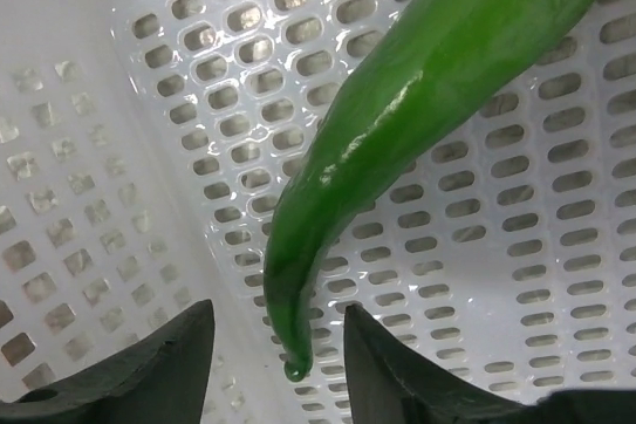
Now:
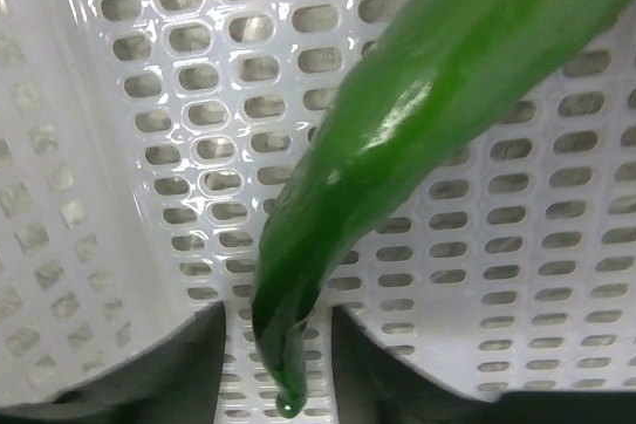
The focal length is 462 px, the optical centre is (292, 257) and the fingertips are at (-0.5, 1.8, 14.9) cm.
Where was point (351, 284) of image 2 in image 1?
[382, 253]
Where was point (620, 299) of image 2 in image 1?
out of view
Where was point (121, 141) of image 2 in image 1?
[173, 160]
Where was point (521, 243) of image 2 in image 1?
[532, 191]
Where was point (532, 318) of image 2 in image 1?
[563, 263]
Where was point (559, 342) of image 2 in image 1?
[599, 286]
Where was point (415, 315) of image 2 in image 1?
[447, 276]
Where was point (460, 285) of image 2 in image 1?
[483, 240]
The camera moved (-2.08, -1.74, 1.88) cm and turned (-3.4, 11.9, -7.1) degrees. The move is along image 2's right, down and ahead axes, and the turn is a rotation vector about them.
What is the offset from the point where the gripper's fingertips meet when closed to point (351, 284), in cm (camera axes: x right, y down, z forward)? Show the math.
Same point in image 1: (382, 253)
Lens distortion: small
With the camera's turn undone = (382, 253) rotated by (3.4, -11.9, 7.1) degrees = (287, 231)
Disparity in x = 287 − 351 = -64 px
Pixels from centre = 287 − 292 = -5 px
Depth = (focal length × move right − pixels from centre × move ahead) ÷ disparity = (462 × (-2.08) − (-5) × 1.88) ÷ (-64) = (-960.96 − (-9.4)) ÷ (-64) = -951.56 ÷ (-64) = 14.9 cm
Right of the camera = (x − centre x) × depth ÷ focal length = (351 − 292) × 14.9 ÷ 462 = 1.9 cm
Down from the camera = (y − centre y) × depth ÷ focal length = (284 − 257) × 14.9 ÷ 462 = 0.9 cm
Offset = (right, down, depth) − fingertips = (1.9, 0.9, 14.9) − (-0.5, 1.8, 14.9) = (2.4, -0.9, 0.0) cm
Would the fingertips close on that exact spot? maybe
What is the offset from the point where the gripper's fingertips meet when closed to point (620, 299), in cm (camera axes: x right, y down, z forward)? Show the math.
Same point in image 1: out of view, so can't triangulate
Depth by eye ≈ 13.9 cm
Right of the camera = (x − centre x) × depth ÷ focal length = (620 − 292) × 13.9 ÷ 462 = 9.9 cm
Down from the camera = (y − centre y) × depth ÷ focal length = (299 − 257) × 13.9 ÷ 462 = 1.3 cm
Offset = (right, down, depth) − fingertips = (9.9, 1.3, 13.9) − (-0.5, 1.8, 14.9) = (10.4, -0.5, -1.0) cm
Would the fingertips close on that exact spot? no
